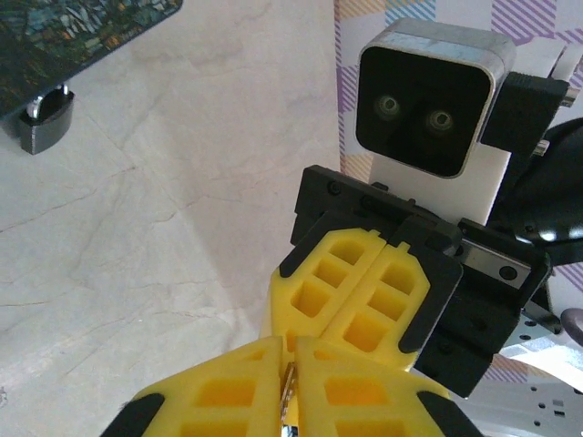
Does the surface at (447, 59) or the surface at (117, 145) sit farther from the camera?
The surface at (117, 145).
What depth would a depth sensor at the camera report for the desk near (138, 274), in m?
Approximately 0.272 m.
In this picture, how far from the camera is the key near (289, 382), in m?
Approximately 0.088 m.
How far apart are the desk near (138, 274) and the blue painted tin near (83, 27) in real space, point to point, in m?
Approximately 0.176 m.
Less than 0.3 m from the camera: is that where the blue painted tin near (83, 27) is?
Yes.
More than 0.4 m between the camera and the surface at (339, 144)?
Yes.
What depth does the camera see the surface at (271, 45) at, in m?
Approximately 0.440 m.
